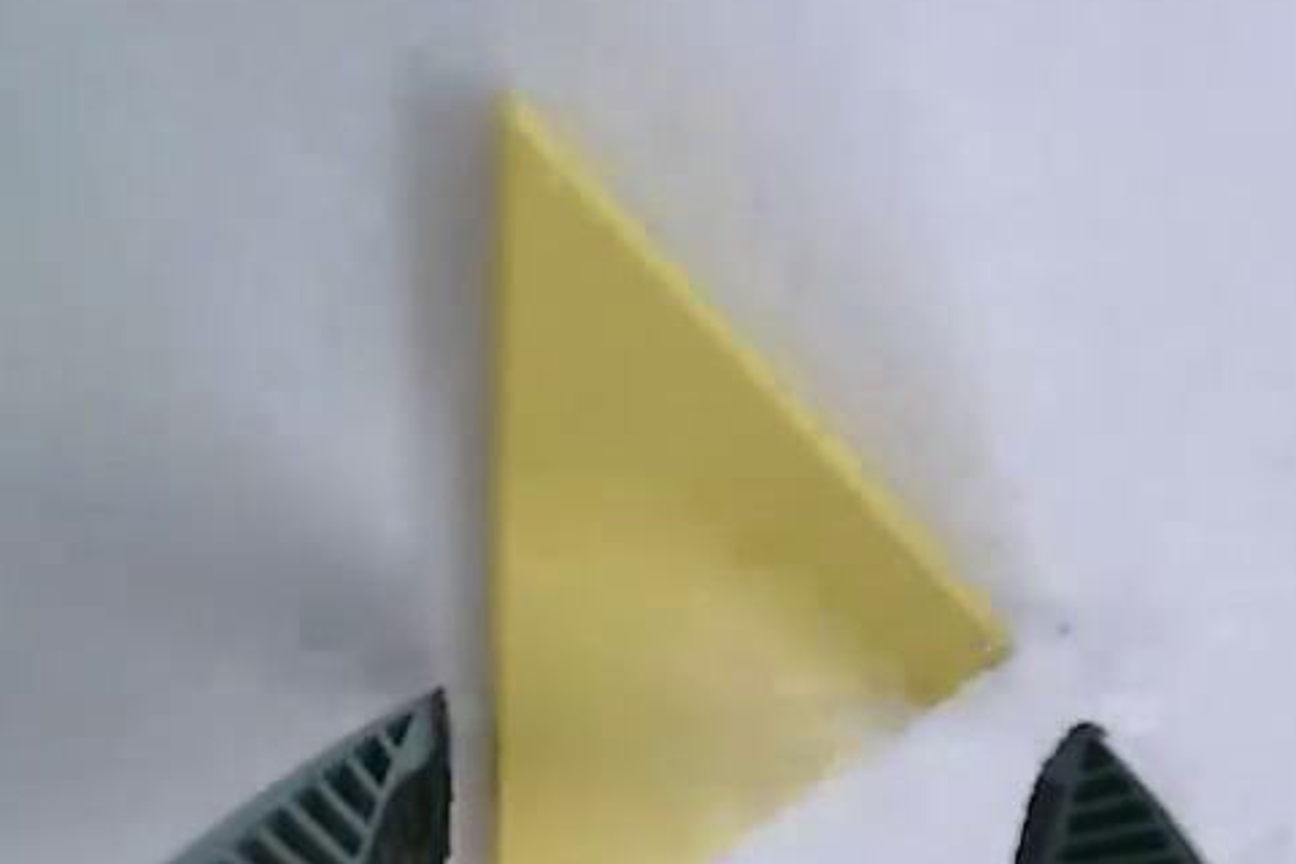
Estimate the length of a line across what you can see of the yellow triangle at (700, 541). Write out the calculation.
Physical span ≈ 4.4 cm
Edges: (490, 541), (930, 541)
Span in pixels = 930 − 490 = 440 px
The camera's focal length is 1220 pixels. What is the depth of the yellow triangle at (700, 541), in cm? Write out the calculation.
Depth = focal length × physical span ÷ span in pixels = 1220 × 4.4 ÷ 440 = 12.2 cm
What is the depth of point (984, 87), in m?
0.102
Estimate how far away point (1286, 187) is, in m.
0.106
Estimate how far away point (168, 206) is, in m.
0.108
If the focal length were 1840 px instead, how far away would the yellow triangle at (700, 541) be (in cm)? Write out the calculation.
Depth = focal length × physical span ÷ span in pixels = 1840 × 4.4 ÷ 440 = 18.4 cm
